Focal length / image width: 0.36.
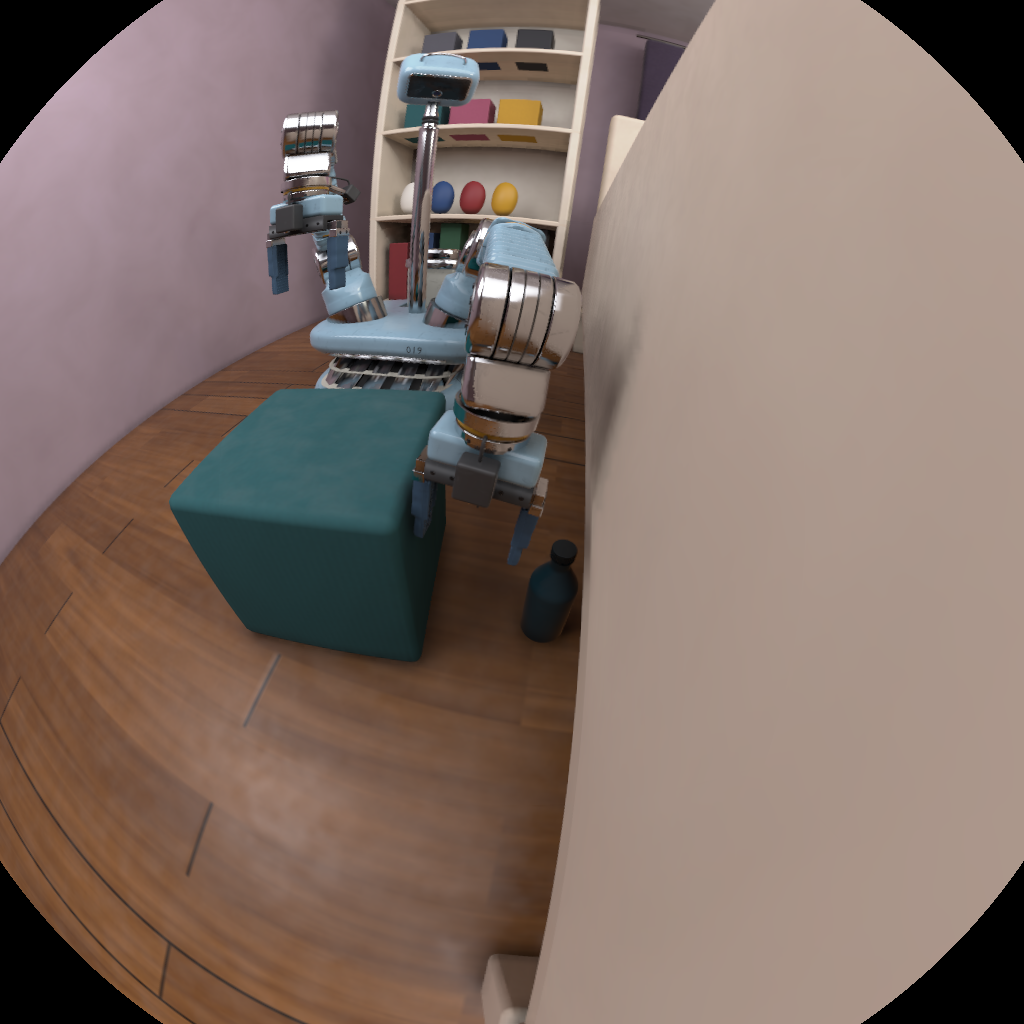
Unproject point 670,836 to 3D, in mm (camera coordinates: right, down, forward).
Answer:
(39, 80, 62)

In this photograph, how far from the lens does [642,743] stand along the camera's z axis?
10.0 cm

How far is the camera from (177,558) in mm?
545

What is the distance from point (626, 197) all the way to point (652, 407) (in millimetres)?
381

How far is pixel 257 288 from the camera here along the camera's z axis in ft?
4.450

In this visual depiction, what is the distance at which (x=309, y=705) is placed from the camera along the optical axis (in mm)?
415

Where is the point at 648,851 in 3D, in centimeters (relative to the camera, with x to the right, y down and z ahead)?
(3.7, 9.2, 6.7)

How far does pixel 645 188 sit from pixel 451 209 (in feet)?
6.072

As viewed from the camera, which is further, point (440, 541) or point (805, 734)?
point (440, 541)

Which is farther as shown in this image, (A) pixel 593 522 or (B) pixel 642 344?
(A) pixel 593 522

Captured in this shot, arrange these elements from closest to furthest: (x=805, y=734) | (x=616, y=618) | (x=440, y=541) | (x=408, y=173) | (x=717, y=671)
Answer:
(x=805, y=734)
(x=717, y=671)
(x=616, y=618)
(x=440, y=541)
(x=408, y=173)

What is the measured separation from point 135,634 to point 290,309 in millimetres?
1978

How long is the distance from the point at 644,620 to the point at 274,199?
2326mm

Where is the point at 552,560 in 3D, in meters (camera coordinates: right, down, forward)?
(0.050, 0.059, 0.453)

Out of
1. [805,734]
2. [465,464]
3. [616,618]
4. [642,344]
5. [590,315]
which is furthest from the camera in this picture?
[590,315]

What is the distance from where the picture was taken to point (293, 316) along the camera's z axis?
172.2cm

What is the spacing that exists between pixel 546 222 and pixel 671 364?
5.116 ft

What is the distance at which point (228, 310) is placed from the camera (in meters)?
1.227

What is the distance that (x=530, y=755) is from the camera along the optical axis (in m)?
0.411

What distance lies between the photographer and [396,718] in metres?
0.427

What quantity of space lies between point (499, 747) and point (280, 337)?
222.4 cm

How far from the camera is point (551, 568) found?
18.31 inches

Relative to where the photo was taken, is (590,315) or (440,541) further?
(590,315)
